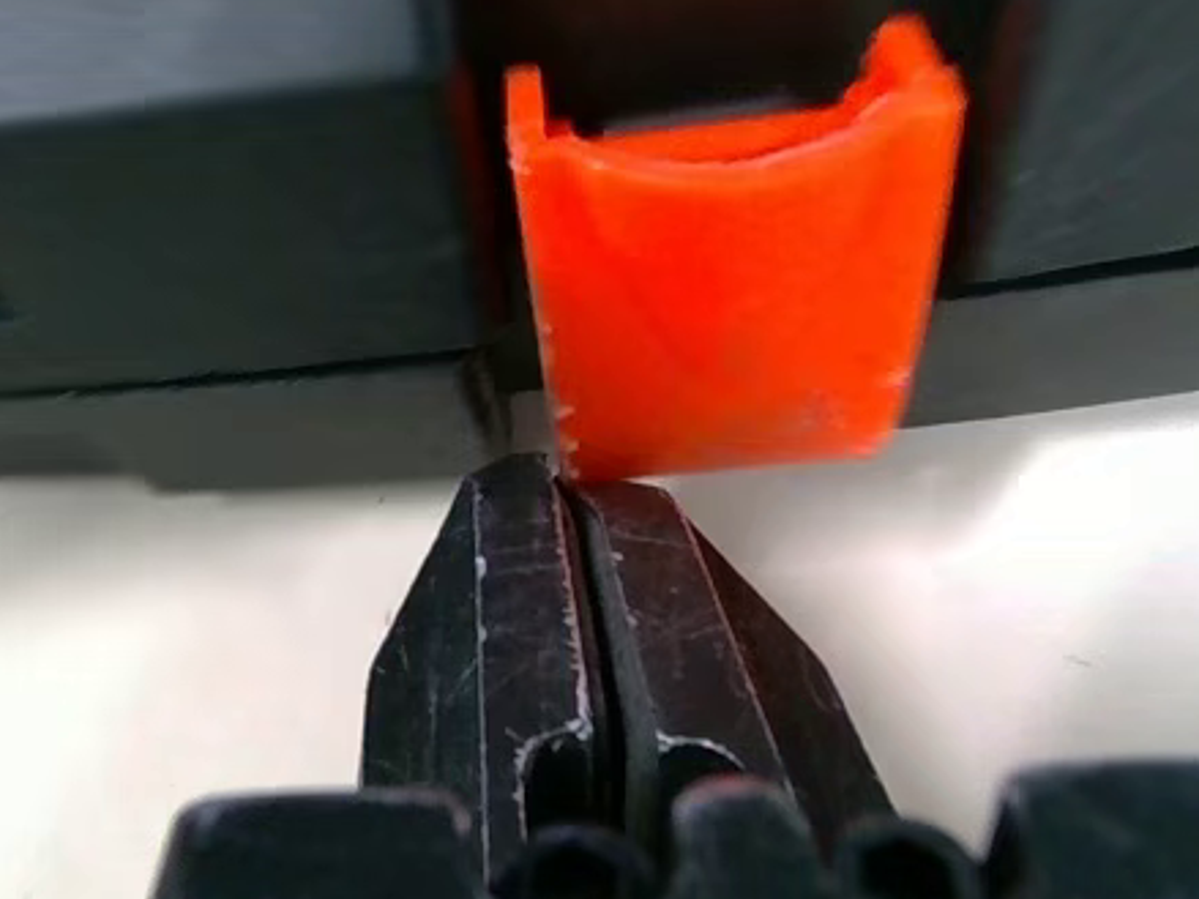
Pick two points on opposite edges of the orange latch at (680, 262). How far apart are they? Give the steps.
Physical size ≈ 2.9 cm
Opposite edges: (532, 282), (943, 228)
Apparent size = √((943 - 532)² + (282 - 228)²) = 415 px
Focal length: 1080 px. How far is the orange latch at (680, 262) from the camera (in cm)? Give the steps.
Distance = focal length × physical size / apparent size = 1080 × 2.9 / 415 = 7.5 cm
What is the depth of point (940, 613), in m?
0.112
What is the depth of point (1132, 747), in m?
0.103
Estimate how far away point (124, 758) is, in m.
0.115
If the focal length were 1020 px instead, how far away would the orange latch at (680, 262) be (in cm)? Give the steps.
Distance = focal length × physical size / apparent size = 1020 × 2.9 / 415 = 7.1 cm
